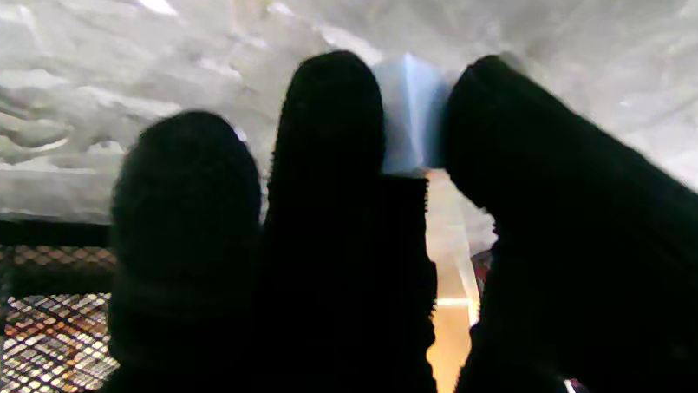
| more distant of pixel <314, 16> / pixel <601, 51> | pixel <601, 51> |
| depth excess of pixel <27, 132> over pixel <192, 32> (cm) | 3.0 |
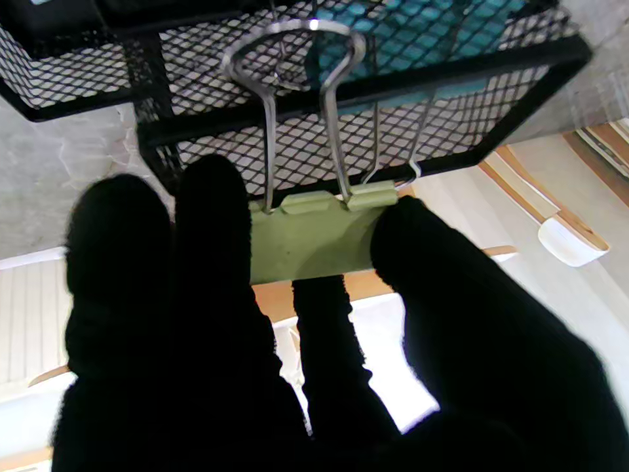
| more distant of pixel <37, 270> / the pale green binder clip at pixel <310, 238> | pixel <37, 270> |
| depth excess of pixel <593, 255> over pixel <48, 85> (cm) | 20.0 |
